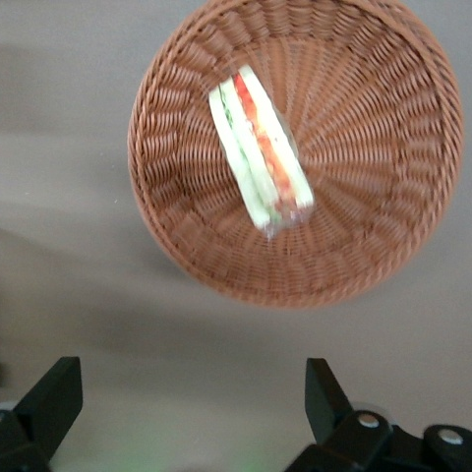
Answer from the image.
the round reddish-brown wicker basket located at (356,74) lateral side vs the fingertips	Right.
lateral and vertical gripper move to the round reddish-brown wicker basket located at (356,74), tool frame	133 mm right, 171 mm up.
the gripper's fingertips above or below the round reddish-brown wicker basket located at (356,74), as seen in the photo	Below.
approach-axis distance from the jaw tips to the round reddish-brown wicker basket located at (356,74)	213 mm.
